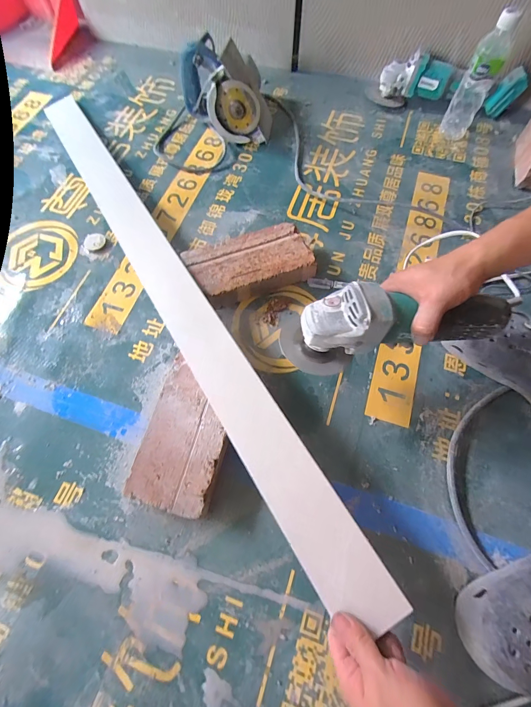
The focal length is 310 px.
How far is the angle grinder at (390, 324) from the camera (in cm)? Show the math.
Edge pixels: (282, 352), (505, 299)
True size ≈ 28.1 cm
Size in pixels = √((505 - 282)² + (352 - 299)²) = 229 px
Depth = focal length · true size / size in pixels = 310 · 28.1 / 229 = 38.0 cm
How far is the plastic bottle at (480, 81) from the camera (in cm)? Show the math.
Edge pixels: (515, 5), (448, 139)
True size ≈ 30.5 cm
Size in pixels = √((515 - 448)² + (139 - 5)²) = 150 px
Depth = focal length · true size / size in pixels = 310 · 30.5 / 150 = 63.0 cm
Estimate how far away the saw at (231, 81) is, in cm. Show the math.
Edge pixels: (206, 32), (237, 144)
True size ≈ 25.6 cm
Size in pixels = √((237 - 206)² + (144 - 32)²) = 116 px
Depth = focal length · true size / size in pixels = 310 · 25.6 / 116 = 68.4 cm
